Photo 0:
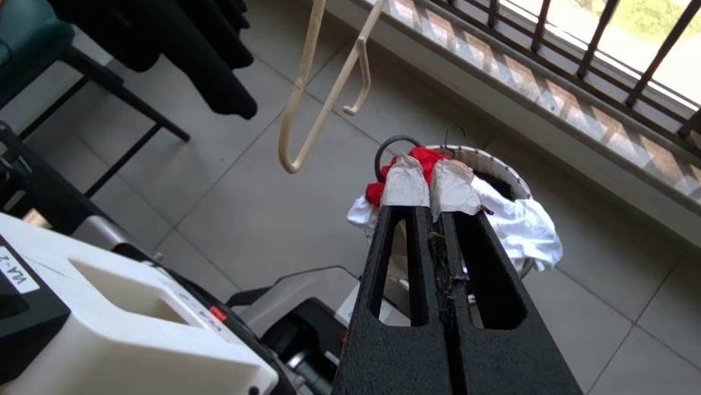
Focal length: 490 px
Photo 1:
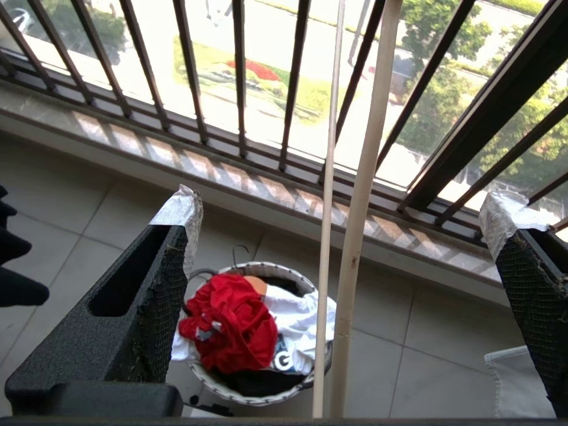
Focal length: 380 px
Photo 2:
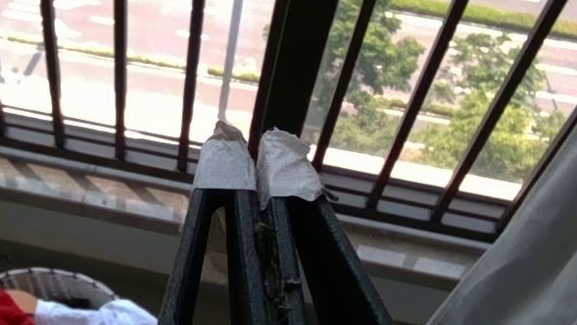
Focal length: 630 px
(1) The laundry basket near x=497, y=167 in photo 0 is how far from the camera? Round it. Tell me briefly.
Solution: Looks like 109 cm.
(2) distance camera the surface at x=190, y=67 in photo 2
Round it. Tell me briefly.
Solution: Estimated at 107 cm.
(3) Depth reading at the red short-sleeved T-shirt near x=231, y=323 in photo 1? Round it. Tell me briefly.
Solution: 87 cm from the camera.
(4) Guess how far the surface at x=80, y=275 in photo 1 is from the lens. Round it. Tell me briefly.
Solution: I'd say 136 cm.
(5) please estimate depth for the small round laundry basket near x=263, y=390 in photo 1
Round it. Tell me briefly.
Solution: I'd estimate 95 cm.
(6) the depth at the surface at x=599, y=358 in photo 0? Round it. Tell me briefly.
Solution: That's 121 cm.
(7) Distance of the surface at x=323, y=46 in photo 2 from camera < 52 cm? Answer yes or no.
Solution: no
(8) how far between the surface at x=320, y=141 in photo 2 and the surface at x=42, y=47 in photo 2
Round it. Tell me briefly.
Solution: Somewhere around 53 cm.
